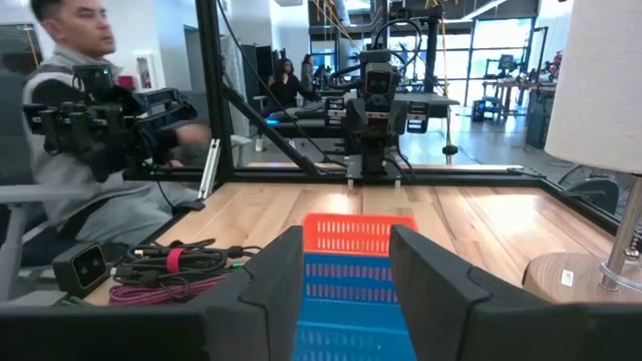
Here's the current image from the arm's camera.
(1) Should a rope on the red strap at (175, 254) be pulled leftwards to centre it in the frame?
Solution: no
(2) Suppose the red strap at (175, 254) was the goal and the gripper had been traveling to the left as the camera sees it. Has it stopped short or overshot?
Solution: stopped short
